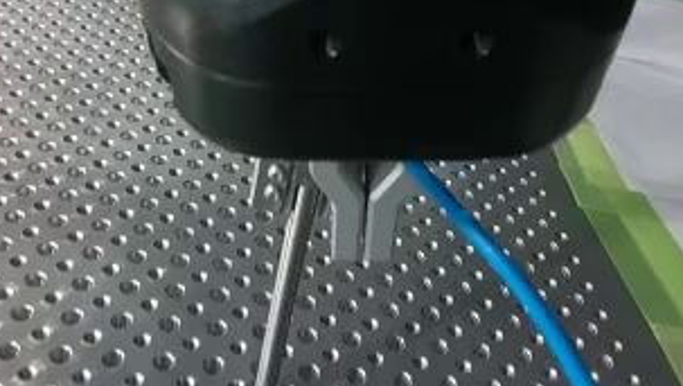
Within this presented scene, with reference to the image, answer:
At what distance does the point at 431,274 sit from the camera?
0.350 m

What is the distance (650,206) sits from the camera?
444 mm

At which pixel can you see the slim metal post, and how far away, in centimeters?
[287, 294], 22.2 centimeters

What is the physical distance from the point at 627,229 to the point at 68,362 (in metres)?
0.320

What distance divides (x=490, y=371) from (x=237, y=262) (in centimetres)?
12.7

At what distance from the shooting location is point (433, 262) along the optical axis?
1.173ft

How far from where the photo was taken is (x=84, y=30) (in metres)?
0.486

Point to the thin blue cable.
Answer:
[503, 269]

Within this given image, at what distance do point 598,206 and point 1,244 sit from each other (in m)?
0.338

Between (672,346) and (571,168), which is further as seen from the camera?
(571,168)

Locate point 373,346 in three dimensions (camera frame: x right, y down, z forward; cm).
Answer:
(1.4, 6.8, 30.3)

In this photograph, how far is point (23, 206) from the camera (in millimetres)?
330

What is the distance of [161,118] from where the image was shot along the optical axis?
0.415 meters

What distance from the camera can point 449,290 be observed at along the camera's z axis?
1.125 feet

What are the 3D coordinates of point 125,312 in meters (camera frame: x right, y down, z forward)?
(-0.093, 0.051, 0.290)

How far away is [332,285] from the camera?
0.330 metres

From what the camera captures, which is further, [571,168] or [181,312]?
[571,168]

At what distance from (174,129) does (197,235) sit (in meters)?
0.096

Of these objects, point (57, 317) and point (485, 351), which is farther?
point (485, 351)
